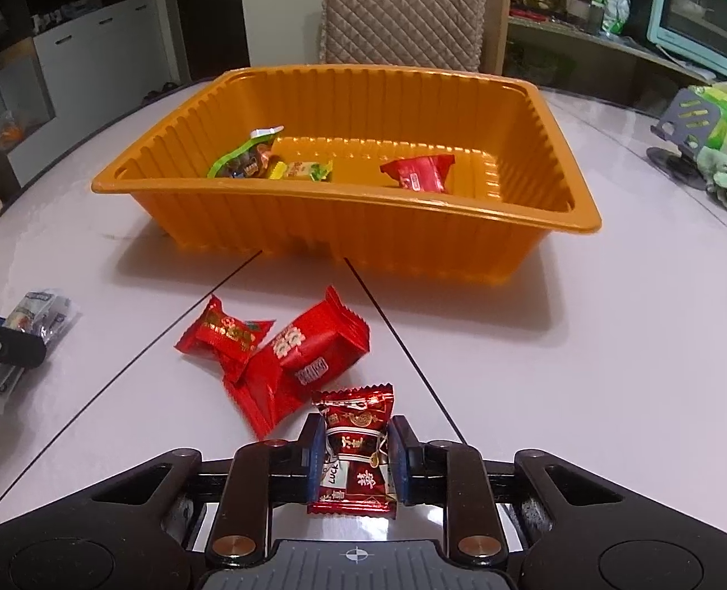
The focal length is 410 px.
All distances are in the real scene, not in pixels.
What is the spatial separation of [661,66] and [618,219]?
1.096 m

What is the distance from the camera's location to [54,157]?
5.552 feet

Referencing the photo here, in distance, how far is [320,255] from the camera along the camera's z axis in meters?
0.247

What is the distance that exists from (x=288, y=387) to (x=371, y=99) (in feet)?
0.883

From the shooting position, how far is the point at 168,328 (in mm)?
217

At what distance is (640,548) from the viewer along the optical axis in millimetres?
46

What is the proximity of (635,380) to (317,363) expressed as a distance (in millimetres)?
167

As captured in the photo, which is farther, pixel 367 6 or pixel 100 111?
pixel 100 111

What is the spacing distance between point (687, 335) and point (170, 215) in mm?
331

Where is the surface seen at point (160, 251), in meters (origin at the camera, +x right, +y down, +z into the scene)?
(-0.139, -0.032, 0.263)

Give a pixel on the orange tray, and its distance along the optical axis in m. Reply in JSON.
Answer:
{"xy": [357, 218], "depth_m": 0.207}

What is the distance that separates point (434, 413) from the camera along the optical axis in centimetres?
18.1

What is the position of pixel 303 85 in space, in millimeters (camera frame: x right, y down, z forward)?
(-52, -187, 336)

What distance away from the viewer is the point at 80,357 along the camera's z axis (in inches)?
7.96

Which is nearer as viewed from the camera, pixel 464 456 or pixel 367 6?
pixel 464 456

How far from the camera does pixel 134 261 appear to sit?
0.258 meters

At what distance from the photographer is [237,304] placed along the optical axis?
228mm

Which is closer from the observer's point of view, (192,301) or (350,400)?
(350,400)

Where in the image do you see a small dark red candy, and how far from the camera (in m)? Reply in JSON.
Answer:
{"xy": [356, 450], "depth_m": 0.133}
